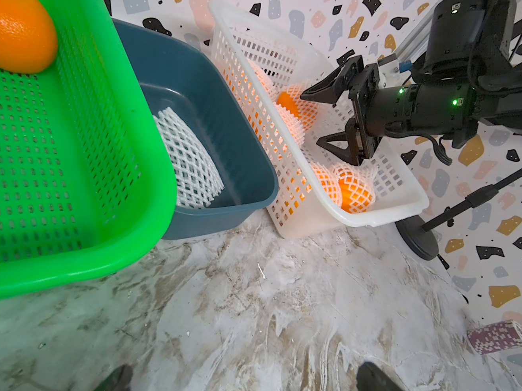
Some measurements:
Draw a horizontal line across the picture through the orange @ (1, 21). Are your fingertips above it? no
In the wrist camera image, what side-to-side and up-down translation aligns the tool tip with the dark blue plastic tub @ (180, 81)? 3.3 in to the left, 3.6 in up
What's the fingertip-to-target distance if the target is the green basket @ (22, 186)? 9.0 in
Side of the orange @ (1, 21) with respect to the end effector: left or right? left
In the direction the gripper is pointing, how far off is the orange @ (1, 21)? 8.3 in
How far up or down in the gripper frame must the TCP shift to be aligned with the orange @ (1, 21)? 5.2 in up
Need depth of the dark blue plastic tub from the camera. 14.2 in
